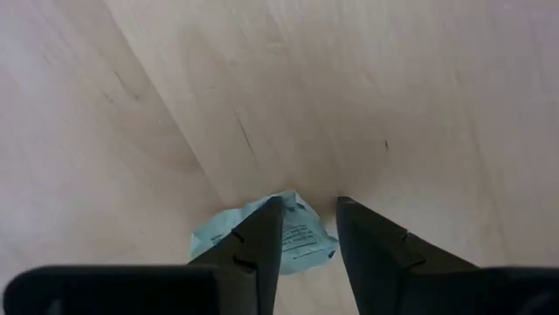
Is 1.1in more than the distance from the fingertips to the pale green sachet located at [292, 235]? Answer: Yes.
